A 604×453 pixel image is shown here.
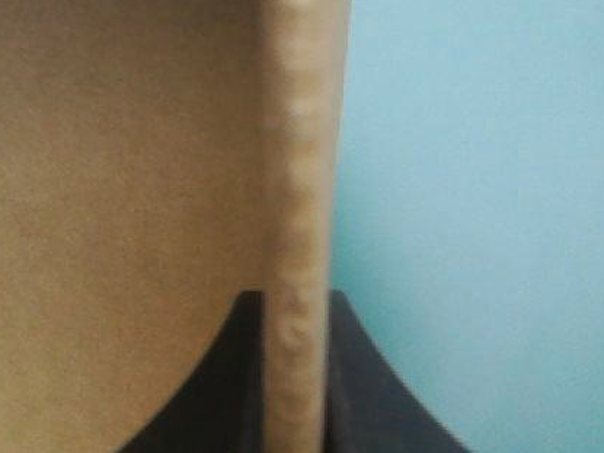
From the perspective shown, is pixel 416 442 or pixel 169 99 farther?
pixel 169 99

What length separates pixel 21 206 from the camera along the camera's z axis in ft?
0.585

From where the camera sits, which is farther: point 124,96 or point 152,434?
point 124,96

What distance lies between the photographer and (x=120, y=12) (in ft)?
0.526

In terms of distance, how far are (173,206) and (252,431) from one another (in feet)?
0.327

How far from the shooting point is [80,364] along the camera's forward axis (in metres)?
0.188

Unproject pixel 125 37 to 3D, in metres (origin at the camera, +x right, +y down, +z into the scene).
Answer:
(-0.041, -0.044, 0.162)

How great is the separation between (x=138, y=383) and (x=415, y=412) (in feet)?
0.386

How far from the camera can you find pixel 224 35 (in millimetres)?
160

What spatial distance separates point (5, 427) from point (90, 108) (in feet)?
0.297

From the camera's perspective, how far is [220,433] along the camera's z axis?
0.260 ft

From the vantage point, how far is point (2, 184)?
0.582ft

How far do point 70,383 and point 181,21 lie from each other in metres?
0.098

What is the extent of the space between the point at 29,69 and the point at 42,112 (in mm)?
11

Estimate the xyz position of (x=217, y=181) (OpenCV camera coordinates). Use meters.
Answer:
(-0.020, -0.011, 0.170)

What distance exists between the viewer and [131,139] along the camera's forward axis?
0.554ft

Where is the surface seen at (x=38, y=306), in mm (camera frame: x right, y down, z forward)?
(-67, 20, 186)

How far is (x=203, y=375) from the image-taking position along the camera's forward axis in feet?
0.302

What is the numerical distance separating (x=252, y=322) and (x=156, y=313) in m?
0.082

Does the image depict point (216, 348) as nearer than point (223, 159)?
Yes

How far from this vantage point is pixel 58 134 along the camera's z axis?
0.559 feet
